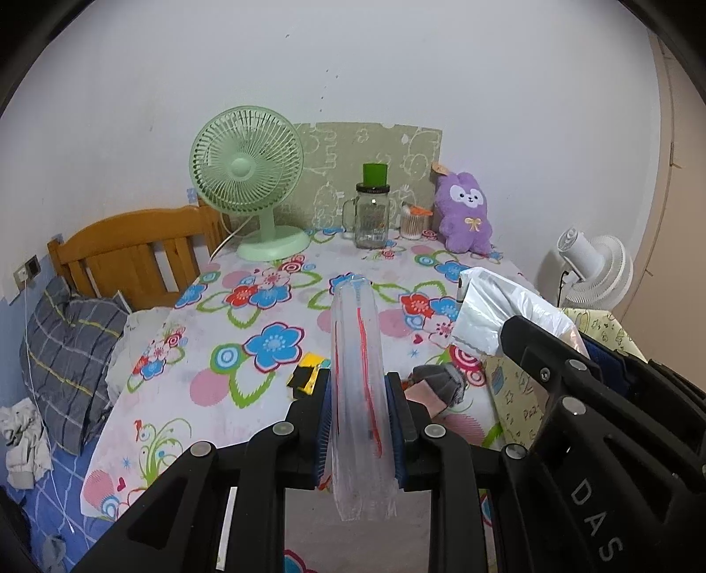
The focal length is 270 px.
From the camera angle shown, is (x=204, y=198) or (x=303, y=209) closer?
(x=204, y=198)

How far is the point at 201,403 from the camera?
0.269 m

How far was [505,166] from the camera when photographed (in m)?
0.606

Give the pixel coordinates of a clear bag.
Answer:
(357, 388)

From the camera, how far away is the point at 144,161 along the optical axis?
52.1 centimetres

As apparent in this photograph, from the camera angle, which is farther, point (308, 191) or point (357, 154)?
point (308, 191)

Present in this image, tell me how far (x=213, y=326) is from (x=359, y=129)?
547mm

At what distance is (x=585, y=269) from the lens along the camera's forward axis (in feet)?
1.954

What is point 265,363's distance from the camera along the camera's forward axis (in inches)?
12.84

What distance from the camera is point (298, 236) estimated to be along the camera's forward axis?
601 mm

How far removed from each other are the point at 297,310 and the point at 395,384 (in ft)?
1.094

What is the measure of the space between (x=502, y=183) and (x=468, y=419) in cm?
67.7

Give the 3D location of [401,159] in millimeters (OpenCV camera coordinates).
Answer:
(116, -376, 609)

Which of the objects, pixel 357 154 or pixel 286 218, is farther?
pixel 286 218

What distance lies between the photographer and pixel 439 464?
6.3cm

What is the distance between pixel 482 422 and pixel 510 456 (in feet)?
0.768

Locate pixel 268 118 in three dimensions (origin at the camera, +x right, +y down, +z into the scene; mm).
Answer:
(-148, -321, 360)

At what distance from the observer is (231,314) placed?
405 millimetres
